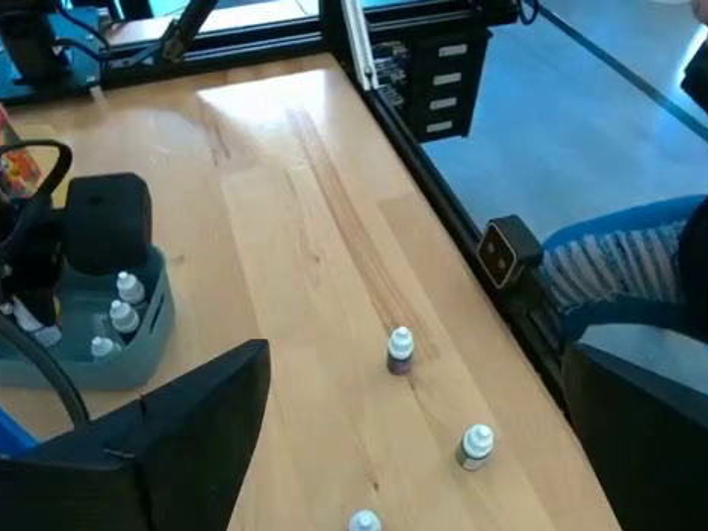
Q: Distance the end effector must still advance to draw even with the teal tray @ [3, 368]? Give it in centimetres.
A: That'd be 18.4cm.
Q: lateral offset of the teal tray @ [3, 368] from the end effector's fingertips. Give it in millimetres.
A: 253mm to the left, roughly.
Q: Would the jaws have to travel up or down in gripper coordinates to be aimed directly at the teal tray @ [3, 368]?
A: Move the gripper down.
